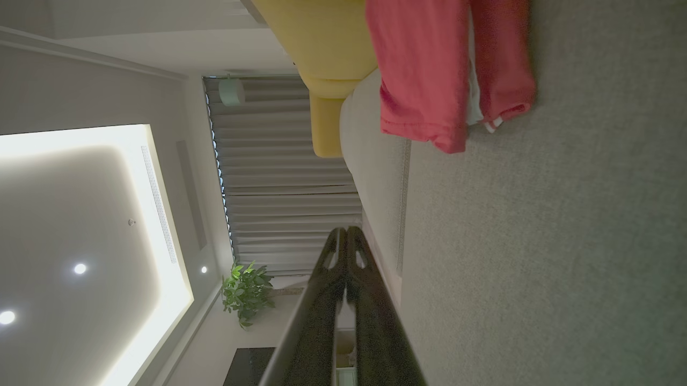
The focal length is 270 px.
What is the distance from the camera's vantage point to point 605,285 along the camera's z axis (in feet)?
0.357

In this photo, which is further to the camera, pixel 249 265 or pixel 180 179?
pixel 249 265

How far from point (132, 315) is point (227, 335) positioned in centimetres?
99.4

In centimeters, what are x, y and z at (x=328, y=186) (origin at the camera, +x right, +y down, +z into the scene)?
(-22.5, -38.8, 372.0)

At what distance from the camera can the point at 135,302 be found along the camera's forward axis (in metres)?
2.603

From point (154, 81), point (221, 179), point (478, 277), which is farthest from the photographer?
point (221, 179)

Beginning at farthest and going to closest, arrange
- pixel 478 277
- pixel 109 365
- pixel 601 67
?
pixel 109 365 > pixel 478 277 > pixel 601 67

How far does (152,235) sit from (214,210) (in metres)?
0.921

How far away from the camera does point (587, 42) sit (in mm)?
112

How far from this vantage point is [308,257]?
4.091 meters

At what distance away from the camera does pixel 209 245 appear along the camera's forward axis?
3774 mm

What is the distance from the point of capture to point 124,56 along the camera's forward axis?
2.025 metres

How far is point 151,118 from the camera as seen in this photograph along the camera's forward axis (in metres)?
2.664

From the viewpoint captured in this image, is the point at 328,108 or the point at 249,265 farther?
the point at 249,265

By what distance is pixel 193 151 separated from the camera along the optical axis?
11.163ft

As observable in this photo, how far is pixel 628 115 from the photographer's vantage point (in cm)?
9.8

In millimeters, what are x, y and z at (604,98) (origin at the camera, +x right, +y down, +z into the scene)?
(110, -49, 107)

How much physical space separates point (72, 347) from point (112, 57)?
7.462 ft

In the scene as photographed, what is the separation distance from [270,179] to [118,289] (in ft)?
6.661

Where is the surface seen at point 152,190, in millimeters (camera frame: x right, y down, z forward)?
(-2046, -261, 2794)

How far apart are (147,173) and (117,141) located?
418 mm

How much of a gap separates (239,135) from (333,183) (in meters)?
1.376
